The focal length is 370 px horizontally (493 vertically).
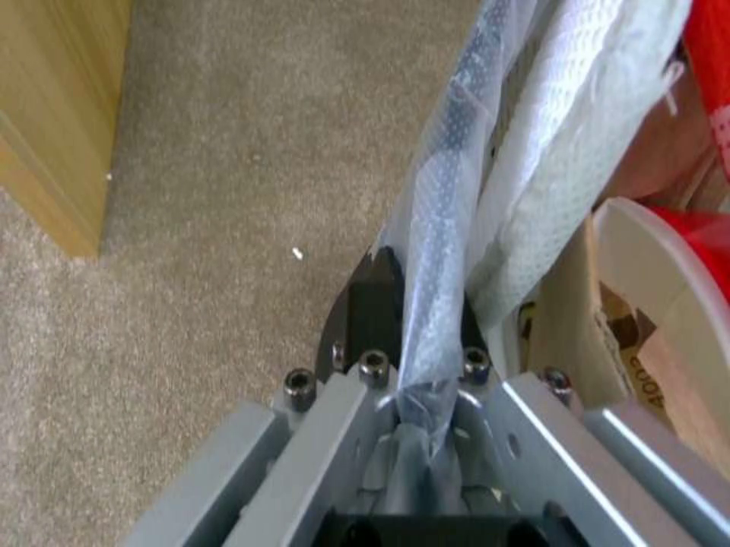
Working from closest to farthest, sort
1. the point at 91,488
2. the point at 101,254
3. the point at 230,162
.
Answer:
the point at 91,488 < the point at 101,254 < the point at 230,162

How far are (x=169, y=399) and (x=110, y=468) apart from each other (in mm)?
56

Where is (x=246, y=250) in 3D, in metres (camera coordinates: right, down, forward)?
(-0.116, -0.019, 0.373)

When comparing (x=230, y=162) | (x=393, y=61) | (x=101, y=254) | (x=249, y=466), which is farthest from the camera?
(x=393, y=61)

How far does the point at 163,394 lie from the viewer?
32.0 cm

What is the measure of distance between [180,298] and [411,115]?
0.309 m

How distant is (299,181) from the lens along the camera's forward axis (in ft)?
1.339

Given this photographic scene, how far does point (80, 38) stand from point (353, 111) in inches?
10.65

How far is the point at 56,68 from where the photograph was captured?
28.9 centimetres

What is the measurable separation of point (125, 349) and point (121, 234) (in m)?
0.088

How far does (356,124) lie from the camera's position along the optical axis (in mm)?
446

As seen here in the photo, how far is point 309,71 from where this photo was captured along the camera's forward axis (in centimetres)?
45.9

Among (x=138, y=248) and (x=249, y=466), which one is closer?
(x=249, y=466)

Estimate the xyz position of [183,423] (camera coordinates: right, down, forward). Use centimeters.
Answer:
(-15.2, 9.5, 31.5)

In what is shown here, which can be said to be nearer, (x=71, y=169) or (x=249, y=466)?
(x=249, y=466)

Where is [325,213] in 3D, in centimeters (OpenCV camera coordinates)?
(-4.0, -5.0, 40.1)

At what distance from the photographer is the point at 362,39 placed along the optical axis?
0.493 metres

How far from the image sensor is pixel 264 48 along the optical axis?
45.8 centimetres

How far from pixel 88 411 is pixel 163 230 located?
0.445 feet

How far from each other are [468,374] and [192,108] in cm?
41.5

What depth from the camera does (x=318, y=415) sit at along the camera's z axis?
7.7 cm

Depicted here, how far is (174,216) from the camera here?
37.1 centimetres

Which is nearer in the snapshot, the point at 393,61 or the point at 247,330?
the point at 247,330
